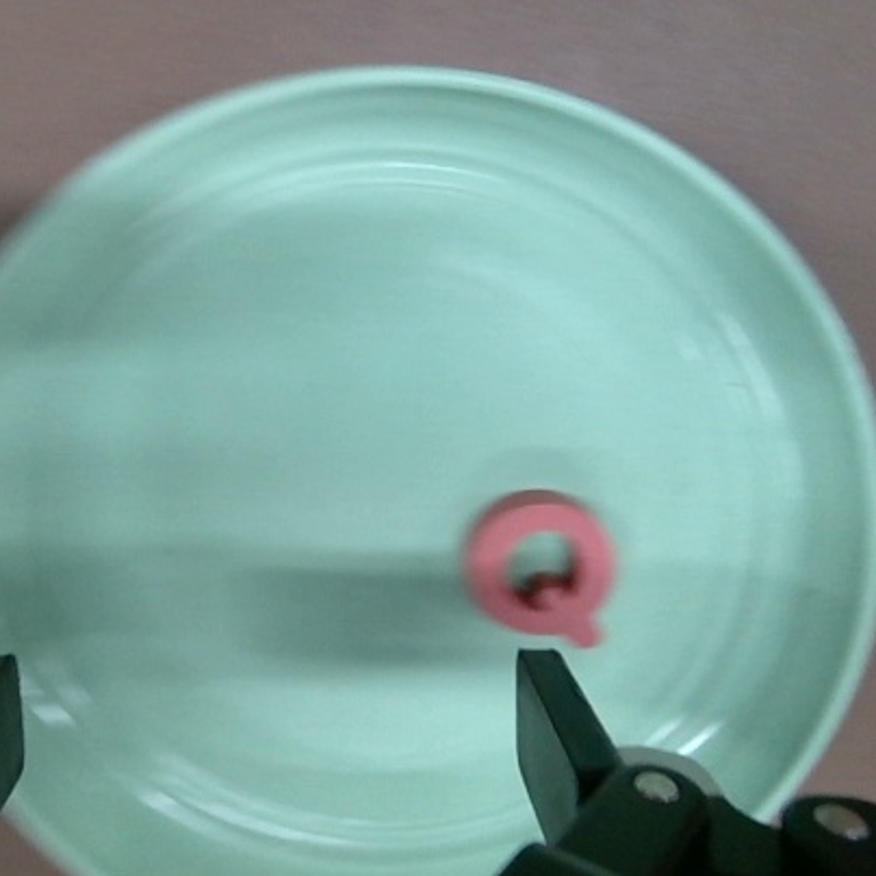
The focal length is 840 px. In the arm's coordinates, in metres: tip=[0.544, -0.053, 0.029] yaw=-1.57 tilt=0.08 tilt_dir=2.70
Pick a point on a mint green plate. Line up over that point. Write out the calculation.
Mint green plate: at (341, 308)
Going straight down, the gripper lands at: (281, 591)
Offset right in the image: about 0.014 m
Offset up in the image: about 0.066 m
Image right, in the arm's axes = (cos(yaw), sin(yaw)) = (cos(-1.57), sin(-1.57)) = (0.001, -1.000)
Image up, in the arm's axes = (-sin(yaw), cos(yaw)) = (1.000, 0.001)
Move = offset right * image right + offset up * image up = 0.014 * (0.001, -1.000) + 0.066 * (1.000, 0.001) = (0.066, -0.014) m
New position = tip + move = (0.544, -0.053) + (0.066, -0.014) = (0.610, -0.067) m
Length of the move = sqrt(0.066^2 + (-0.014)^2) = 0.067 m
Lined up already (within 0.02 m)? 0.067 >= 0.02, so no
